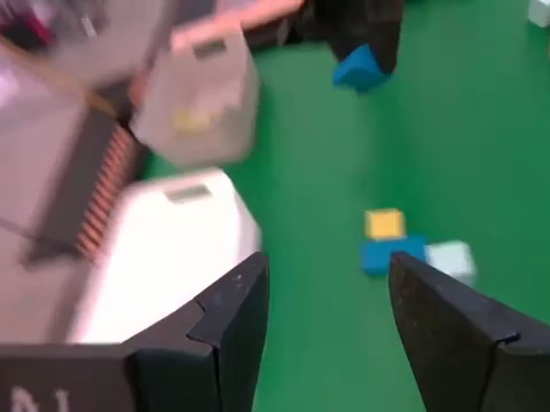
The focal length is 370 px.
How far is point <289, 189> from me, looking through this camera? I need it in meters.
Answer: about 0.452 m
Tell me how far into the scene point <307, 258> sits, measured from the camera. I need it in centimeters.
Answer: about 38.8 cm
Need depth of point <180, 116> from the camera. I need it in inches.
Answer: about 22.2 in
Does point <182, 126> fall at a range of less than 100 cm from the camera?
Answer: yes
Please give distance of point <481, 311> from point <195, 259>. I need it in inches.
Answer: about 15.8 in
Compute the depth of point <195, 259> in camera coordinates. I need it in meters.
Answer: about 0.442 m
